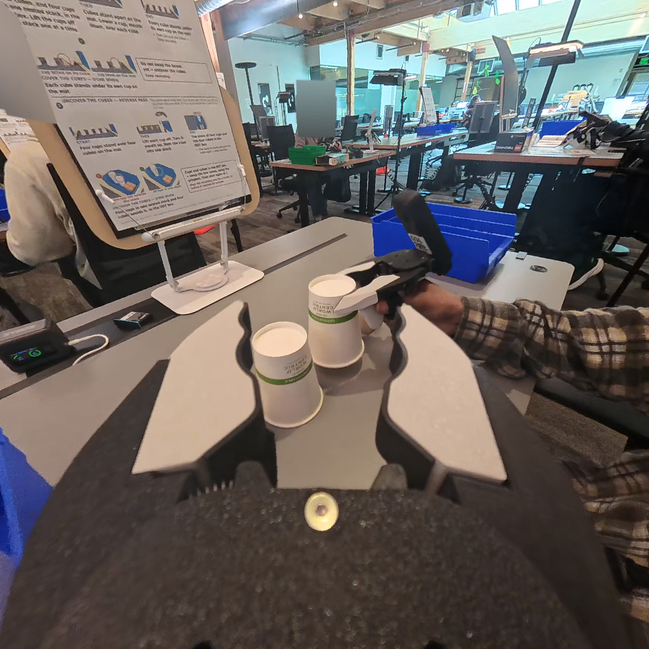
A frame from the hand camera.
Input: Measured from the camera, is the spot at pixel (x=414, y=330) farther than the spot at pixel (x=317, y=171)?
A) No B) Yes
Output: A
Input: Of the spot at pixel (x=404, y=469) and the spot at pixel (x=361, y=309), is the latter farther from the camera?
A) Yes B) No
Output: A
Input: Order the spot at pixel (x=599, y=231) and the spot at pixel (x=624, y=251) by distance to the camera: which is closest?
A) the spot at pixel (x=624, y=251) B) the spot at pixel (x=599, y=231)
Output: B
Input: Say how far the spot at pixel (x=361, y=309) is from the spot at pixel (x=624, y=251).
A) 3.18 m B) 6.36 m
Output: A
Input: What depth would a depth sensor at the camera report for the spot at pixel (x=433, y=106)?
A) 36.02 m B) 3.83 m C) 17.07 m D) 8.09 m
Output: B
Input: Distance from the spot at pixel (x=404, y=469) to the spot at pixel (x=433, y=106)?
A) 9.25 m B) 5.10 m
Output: B
